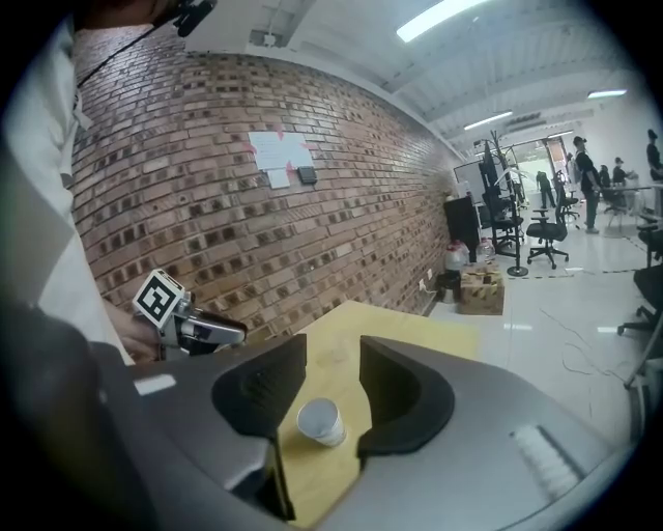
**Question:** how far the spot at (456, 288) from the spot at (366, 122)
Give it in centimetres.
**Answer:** 180.2 centimetres

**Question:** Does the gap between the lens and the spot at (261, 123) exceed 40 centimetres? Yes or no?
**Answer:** yes

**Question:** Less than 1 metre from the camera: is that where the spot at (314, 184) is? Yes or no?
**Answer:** yes

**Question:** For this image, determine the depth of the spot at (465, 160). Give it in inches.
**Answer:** 130.7 inches.

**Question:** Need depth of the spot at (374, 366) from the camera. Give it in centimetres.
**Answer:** Approximately 8.4 centimetres.

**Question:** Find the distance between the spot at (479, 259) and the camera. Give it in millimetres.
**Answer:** I'd estimate 1589 millimetres.

